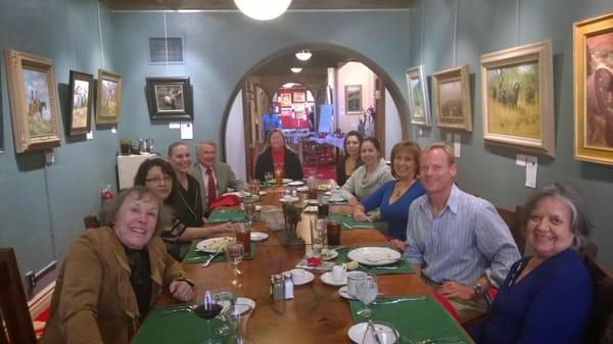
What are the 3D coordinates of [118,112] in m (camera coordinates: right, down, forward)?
(-2.23, -0.70, 5.35)

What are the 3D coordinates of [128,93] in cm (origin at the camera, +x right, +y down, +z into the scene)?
(-223, -98, 565)

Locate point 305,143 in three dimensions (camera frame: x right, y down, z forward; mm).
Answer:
(-15, -838, 13250)

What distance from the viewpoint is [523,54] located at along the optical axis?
2959mm

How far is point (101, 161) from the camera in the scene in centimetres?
498

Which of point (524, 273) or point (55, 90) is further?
point (55, 90)

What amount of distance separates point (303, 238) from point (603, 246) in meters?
1.60

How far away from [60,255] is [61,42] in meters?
1.91

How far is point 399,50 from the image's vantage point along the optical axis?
5840 millimetres

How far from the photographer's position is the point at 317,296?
1806 mm

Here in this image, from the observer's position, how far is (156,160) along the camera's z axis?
291cm

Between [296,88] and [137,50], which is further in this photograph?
[296,88]

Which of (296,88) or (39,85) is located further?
(296,88)

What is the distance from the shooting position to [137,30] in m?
5.55

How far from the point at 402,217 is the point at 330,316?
1621mm

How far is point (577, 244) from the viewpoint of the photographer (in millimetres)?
1565

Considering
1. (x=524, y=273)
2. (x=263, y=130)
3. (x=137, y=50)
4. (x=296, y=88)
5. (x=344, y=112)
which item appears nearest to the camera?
(x=524, y=273)

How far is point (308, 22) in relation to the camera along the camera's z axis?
574 centimetres

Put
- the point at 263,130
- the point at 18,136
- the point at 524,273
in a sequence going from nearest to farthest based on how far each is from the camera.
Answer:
1. the point at 524,273
2. the point at 18,136
3. the point at 263,130

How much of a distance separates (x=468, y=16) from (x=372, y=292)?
3.18 meters

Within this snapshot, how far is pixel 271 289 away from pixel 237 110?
6563 millimetres

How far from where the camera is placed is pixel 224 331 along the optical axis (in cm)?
154

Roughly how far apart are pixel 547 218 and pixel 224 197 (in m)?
2.94
